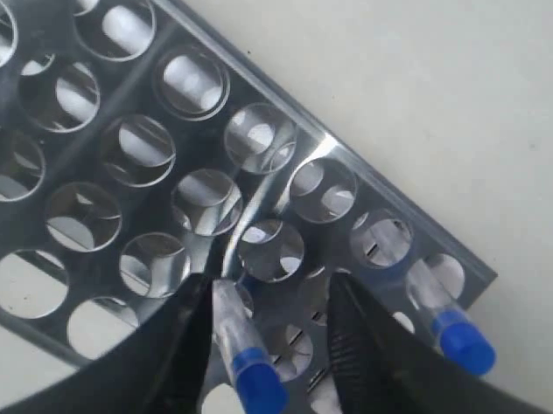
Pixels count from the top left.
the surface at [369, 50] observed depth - 221 millimetres
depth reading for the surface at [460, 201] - 249 millimetres
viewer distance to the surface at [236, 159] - 137 millimetres
